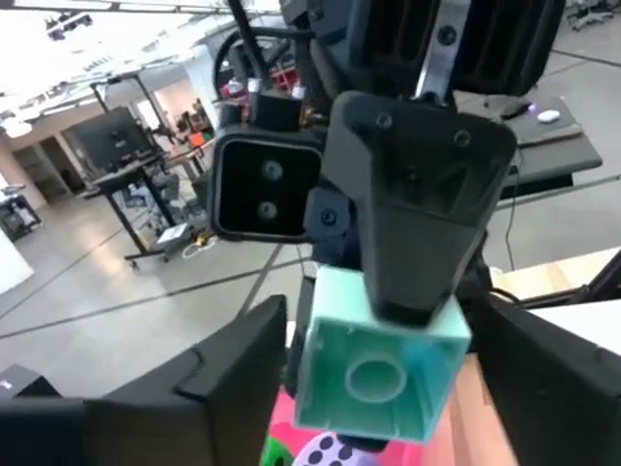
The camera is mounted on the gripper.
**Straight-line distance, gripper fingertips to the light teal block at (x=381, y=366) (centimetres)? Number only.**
2.6

